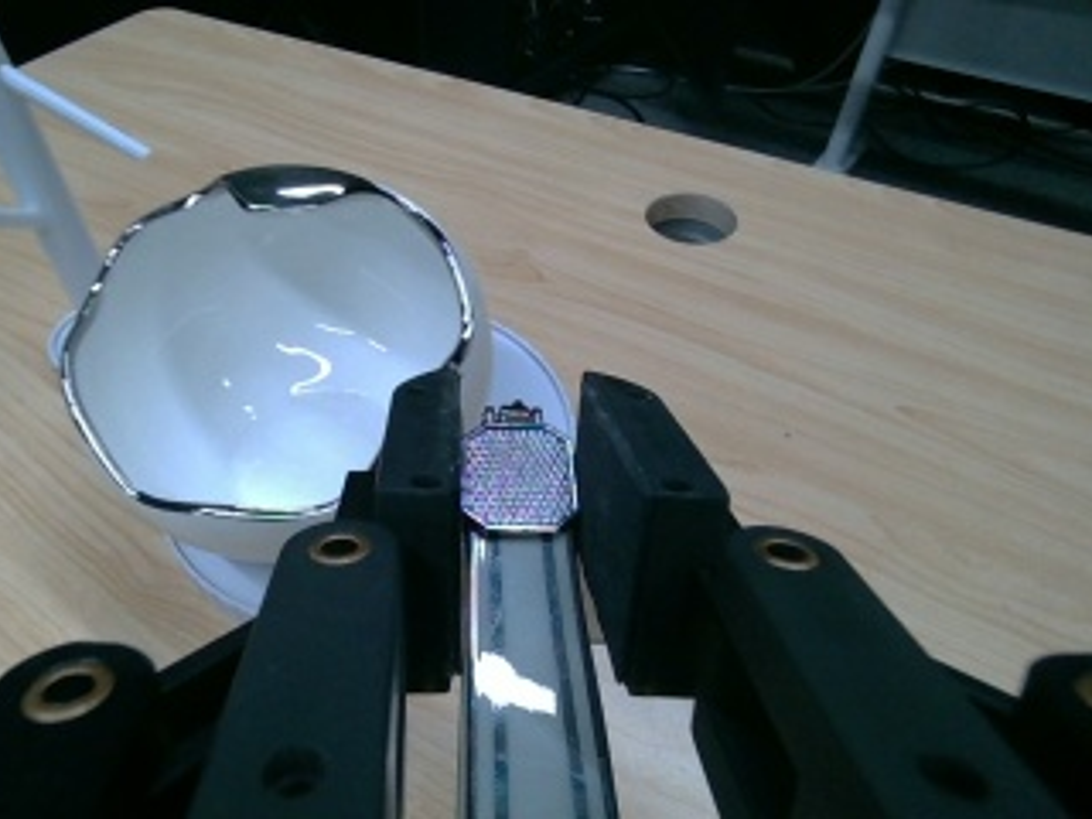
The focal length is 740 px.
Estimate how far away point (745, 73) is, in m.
1.79
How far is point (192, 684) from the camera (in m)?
0.07
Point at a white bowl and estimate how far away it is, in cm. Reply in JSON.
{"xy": [288, 291], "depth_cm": 29.2}
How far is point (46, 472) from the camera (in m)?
0.31
